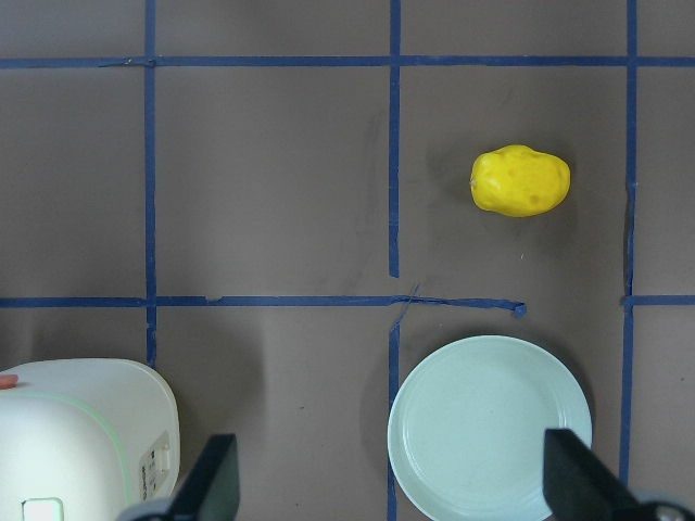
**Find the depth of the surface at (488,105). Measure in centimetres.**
The depth is 49.6 centimeters.

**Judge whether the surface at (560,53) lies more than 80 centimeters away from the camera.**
nope

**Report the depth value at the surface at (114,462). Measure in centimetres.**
Roughly 34.9 centimeters from the viewpoint.

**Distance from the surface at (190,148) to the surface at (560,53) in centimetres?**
approx 37.8 centimeters

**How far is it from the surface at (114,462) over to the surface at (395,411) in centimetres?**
Best guess: 25.1 centimeters.

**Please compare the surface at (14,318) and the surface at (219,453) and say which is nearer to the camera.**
The surface at (219,453) sits closer.

